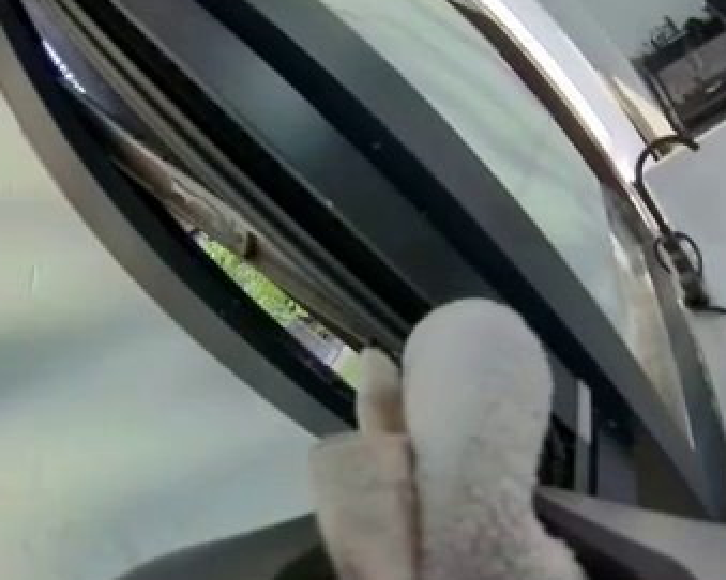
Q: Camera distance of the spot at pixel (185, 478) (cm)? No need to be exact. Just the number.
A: 16
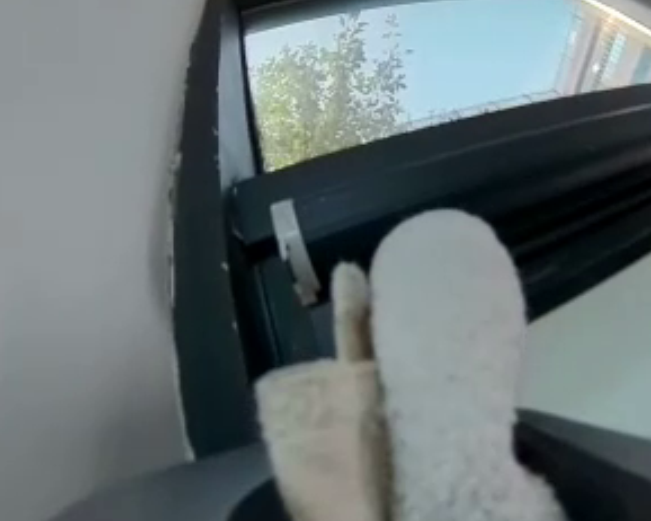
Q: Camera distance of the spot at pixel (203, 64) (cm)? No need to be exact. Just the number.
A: 33
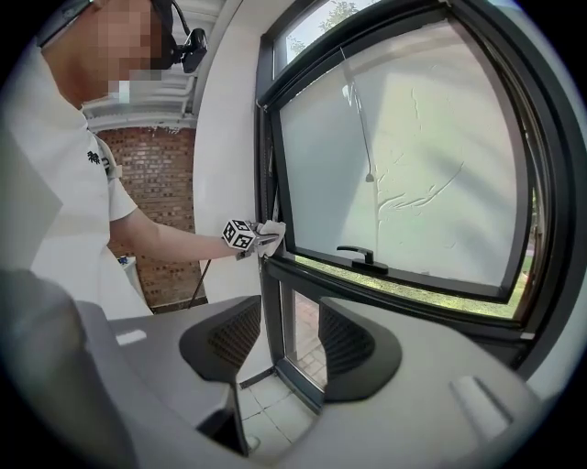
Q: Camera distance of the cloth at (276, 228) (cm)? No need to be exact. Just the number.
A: 52
